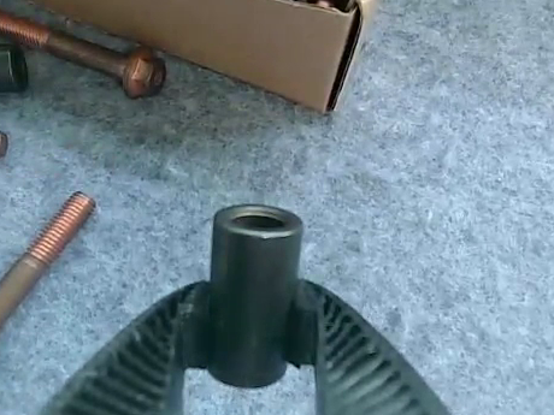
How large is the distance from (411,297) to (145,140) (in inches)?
4.76

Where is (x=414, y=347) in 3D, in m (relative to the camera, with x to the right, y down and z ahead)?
(0.049, 0.050, 0.193)

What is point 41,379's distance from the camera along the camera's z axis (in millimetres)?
189

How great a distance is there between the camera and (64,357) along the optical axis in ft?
0.629

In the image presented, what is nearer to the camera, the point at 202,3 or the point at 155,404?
the point at 155,404

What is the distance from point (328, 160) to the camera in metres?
0.218

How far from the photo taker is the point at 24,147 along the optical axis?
0.219 meters

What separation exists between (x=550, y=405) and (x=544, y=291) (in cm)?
4.1

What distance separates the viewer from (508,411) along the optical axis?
7.33 inches

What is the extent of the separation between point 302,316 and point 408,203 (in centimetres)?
11.0

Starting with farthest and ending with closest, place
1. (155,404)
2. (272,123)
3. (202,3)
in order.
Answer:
1. (272,123)
2. (202,3)
3. (155,404)

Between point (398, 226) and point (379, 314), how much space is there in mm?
35

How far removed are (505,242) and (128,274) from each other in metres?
0.143

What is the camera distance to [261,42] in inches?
7.52

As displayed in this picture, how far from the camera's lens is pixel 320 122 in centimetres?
22.4

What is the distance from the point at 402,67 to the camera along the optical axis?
0.234 m

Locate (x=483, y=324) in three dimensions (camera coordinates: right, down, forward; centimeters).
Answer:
(7.6, 4.3, 19.6)

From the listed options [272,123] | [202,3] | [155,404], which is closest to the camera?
[155,404]

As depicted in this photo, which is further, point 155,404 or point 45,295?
point 45,295

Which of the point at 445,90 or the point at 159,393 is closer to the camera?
the point at 159,393

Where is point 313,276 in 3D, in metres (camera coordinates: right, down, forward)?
(0.014, 0.025, 0.201)

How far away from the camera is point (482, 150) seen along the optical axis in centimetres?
22.1

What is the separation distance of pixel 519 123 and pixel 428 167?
47 mm
